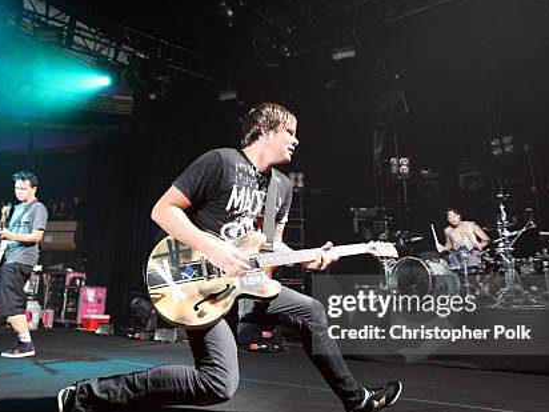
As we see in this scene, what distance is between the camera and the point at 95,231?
11.8 m

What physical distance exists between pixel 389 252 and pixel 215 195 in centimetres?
129

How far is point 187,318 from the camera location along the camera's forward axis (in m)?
1.77

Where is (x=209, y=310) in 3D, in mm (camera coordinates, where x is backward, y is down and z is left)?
(-1804, 497, 311)

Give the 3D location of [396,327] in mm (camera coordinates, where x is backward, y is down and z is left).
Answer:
(-6072, 1873, -1851)

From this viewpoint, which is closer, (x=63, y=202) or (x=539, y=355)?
(x=539, y=355)

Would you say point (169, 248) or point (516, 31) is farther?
point (516, 31)

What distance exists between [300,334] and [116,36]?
27.6 ft

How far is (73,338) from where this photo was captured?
694 centimetres

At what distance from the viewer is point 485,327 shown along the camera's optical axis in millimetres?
5413

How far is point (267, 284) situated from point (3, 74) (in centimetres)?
1079

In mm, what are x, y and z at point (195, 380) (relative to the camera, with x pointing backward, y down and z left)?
(-1673, 783, 357)

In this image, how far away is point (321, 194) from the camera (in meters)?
10.1

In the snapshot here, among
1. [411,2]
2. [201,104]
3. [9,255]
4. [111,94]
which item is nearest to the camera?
[9,255]

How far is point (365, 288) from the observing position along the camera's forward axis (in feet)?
22.8

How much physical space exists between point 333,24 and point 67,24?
222 inches

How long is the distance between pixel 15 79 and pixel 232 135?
5.82 meters

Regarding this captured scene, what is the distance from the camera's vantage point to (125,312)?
980cm

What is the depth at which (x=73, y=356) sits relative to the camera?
183 inches

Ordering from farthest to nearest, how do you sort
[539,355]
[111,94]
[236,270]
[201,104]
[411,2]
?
1. [111,94]
2. [201,104]
3. [411,2]
4. [539,355]
5. [236,270]

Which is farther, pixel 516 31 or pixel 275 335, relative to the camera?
pixel 516 31

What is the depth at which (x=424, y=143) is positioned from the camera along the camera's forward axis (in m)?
10.7

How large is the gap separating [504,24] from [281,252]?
8747 millimetres
